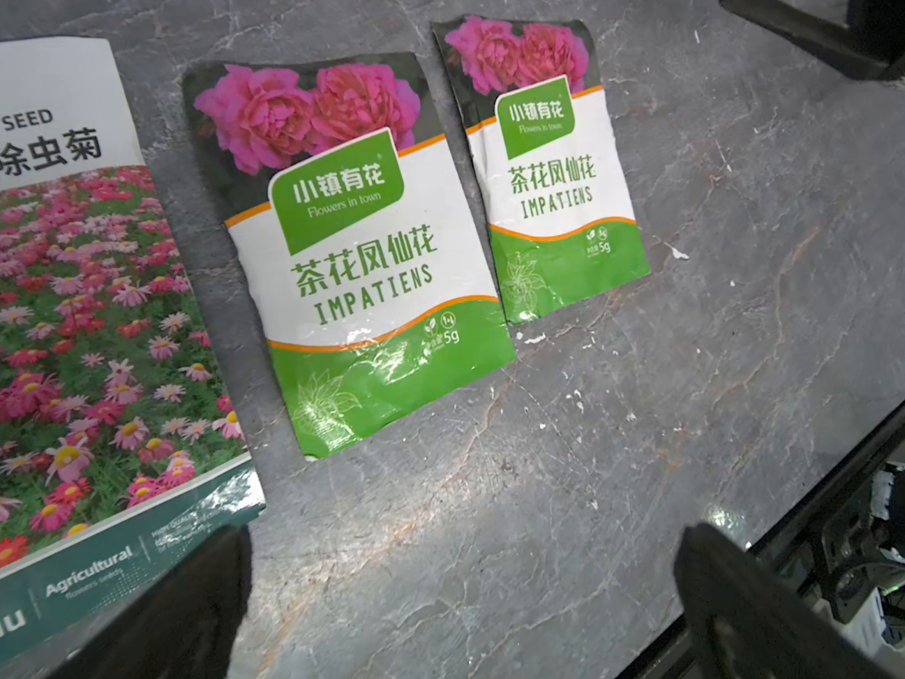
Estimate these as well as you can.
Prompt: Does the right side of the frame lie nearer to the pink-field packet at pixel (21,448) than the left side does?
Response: no

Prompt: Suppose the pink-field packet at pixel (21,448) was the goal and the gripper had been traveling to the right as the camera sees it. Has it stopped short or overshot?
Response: overshot

